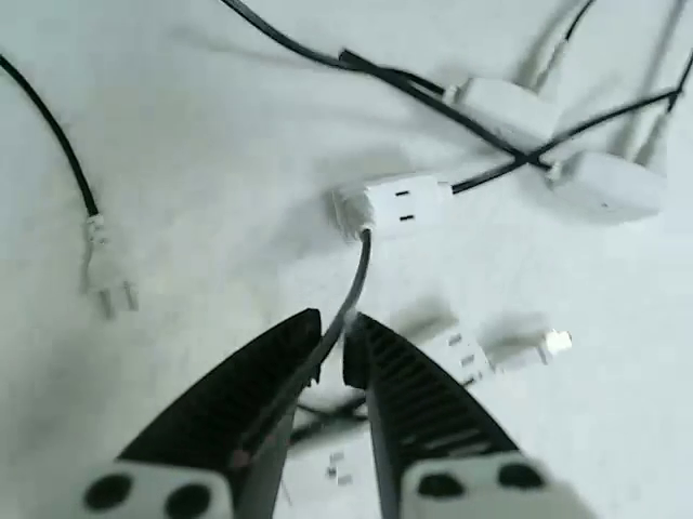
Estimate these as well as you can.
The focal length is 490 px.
The spot at column 363, row 343 sits 12.4 cm from the camera.
The spot at column 199, row 223 lies at roughly 25.5 cm from the camera.
The camera is separated from the spot at column 399, row 74 by 26.2 cm.
The camera depth at the spot at column 560, row 175 is 25.4 cm.
In the real scene, the spot at column 109, row 214 and the spot at column 363, row 343 are separated by 18.6 cm, point to point.
By my estimate, the spot at column 132, row 310 is 25.0 cm from the camera.
Along the camera's viewing axis, the spot at column 50, row 446 is 24.4 cm out.
